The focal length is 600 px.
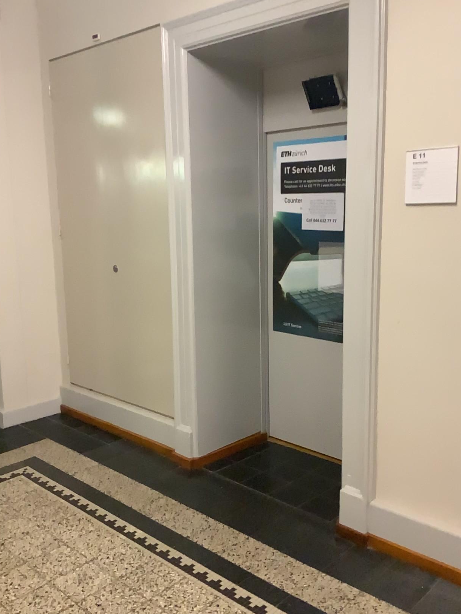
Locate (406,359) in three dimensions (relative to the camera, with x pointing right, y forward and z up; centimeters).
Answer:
(75, 255, -22)

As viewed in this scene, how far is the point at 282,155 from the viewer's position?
11.9 feet

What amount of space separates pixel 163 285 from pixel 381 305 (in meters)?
1.45

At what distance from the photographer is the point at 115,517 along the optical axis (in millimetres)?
2990

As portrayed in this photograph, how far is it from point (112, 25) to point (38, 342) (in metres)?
2.22

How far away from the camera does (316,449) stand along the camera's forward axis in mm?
3761

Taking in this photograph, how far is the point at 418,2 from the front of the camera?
2300 mm

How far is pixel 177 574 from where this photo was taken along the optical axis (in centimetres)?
254

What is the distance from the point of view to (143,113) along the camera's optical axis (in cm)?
349

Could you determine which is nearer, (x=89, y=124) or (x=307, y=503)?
(x=307, y=503)

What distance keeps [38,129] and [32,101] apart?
0.62 ft

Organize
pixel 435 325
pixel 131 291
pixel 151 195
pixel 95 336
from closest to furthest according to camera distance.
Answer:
1. pixel 435 325
2. pixel 151 195
3. pixel 131 291
4. pixel 95 336

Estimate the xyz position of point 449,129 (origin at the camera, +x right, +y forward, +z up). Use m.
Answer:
(0.83, 2.27, 0.68)

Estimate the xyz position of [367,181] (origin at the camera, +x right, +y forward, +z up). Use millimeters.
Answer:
(569, 2493, 526)

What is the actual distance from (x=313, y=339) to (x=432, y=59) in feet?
5.91

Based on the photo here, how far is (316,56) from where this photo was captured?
321cm

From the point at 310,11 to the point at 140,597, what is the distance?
2.56 meters

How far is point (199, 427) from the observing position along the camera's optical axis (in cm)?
359

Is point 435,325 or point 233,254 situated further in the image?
point 233,254

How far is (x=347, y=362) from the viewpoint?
2714 millimetres

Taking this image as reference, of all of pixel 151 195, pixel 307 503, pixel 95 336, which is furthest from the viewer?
pixel 95 336

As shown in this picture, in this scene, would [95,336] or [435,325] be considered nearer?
[435,325]

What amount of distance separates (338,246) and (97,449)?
6.44 feet
